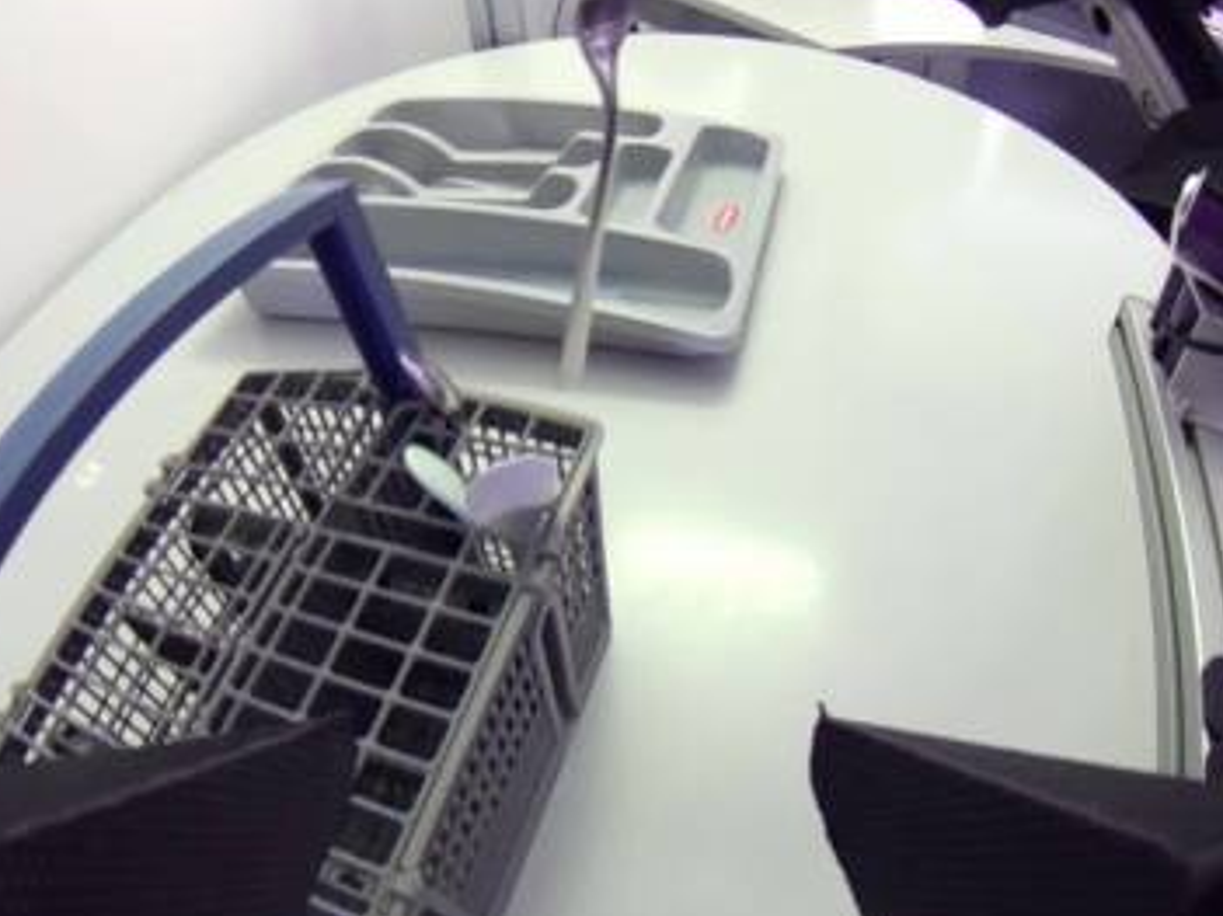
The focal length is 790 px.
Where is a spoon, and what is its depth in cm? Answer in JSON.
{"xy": [500, 503], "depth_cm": 21.5}
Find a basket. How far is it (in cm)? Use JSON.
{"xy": [301, 597], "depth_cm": 21.6}
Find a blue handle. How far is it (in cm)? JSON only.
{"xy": [315, 214], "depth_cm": 18.7}
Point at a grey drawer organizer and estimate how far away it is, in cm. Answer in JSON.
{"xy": [468, 172], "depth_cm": 59.6}
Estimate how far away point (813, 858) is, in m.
0.271
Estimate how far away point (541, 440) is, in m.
0.265
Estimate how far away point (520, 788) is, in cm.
25.6
